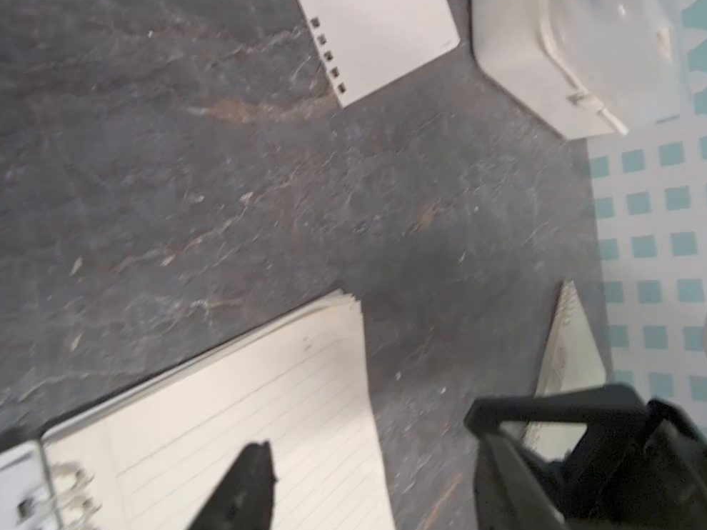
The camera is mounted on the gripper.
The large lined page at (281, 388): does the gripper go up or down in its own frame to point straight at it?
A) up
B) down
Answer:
B)
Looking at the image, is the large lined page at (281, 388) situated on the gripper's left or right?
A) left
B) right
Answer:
A)
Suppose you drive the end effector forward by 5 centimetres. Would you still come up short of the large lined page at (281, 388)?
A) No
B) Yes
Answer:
B)
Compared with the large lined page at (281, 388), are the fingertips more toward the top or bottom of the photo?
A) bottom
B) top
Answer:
A)
